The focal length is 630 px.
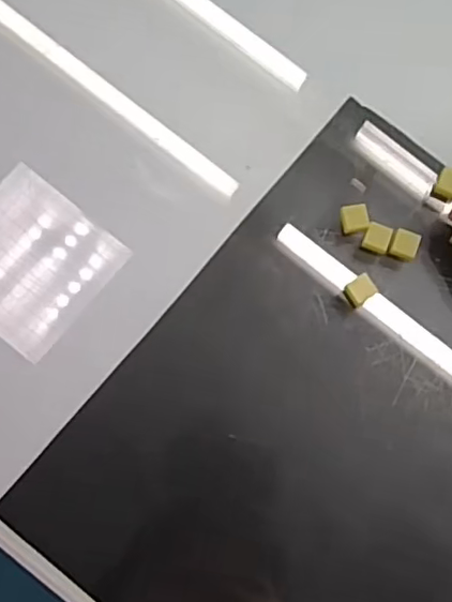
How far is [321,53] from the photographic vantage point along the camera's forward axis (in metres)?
1.017

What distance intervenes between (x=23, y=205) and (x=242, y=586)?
218.8 centimetres

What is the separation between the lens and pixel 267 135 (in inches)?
42.53

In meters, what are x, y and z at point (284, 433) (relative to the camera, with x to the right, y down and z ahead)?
(0.052, 0.117, 0.551)

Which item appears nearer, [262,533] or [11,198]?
[262,533]

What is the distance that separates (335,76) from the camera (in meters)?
1.027

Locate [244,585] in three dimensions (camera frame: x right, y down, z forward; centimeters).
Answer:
(1.6, 24.3, 52.0)

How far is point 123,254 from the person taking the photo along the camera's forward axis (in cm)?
267.9

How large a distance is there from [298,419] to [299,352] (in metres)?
0.059

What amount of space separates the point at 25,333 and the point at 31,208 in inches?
19.94

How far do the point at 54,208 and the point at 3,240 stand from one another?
239 mm

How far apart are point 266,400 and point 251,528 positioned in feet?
0.369

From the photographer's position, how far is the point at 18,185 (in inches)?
96.21

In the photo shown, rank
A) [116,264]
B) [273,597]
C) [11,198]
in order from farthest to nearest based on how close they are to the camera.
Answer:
[116,264] > [11,198] > [273,597]

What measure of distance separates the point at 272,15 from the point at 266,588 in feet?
2.911

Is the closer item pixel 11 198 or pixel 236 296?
pixel 236 296

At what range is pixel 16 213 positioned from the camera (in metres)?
2.446

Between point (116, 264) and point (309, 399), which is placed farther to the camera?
point (116, 264)

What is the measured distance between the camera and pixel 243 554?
20.82 inches

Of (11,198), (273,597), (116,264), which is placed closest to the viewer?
(273,597)

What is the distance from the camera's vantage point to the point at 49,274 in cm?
266.5

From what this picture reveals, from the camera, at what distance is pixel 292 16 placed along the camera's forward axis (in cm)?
103.6

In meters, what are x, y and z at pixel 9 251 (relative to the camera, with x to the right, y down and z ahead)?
(-0.839, -0.189, 2.487)
